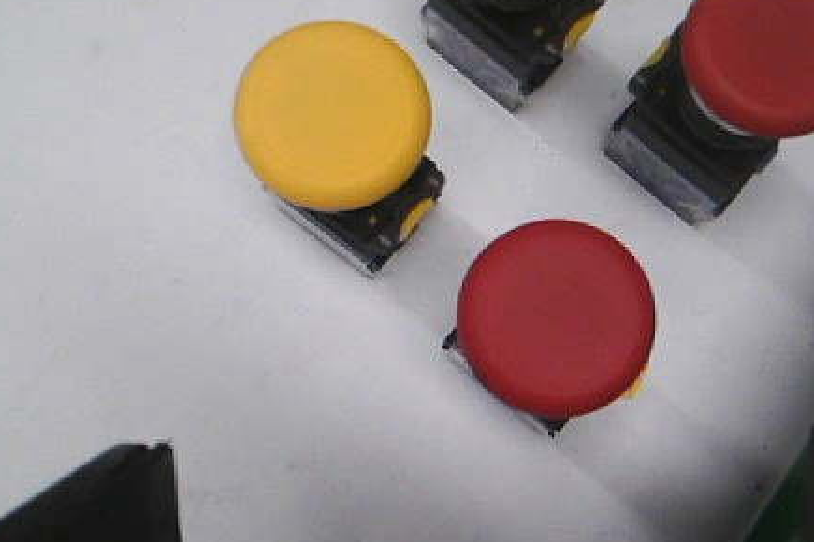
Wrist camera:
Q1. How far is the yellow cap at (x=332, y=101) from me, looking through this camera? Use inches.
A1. 7.1 in

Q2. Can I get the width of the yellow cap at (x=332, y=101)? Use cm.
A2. 3.7 cm

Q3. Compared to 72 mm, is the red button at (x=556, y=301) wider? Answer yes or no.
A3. no

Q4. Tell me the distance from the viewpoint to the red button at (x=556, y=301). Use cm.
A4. 17.6 cm

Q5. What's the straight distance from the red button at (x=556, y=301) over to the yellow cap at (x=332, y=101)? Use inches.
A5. 2.3 in

